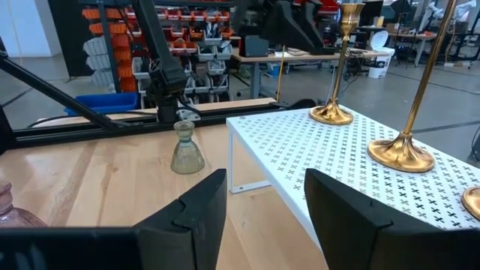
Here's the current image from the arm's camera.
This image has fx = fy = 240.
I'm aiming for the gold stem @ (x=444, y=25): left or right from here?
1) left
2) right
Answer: 2) right
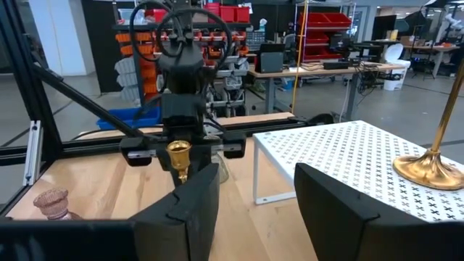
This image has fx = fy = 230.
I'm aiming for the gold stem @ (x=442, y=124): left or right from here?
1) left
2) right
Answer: 2) right
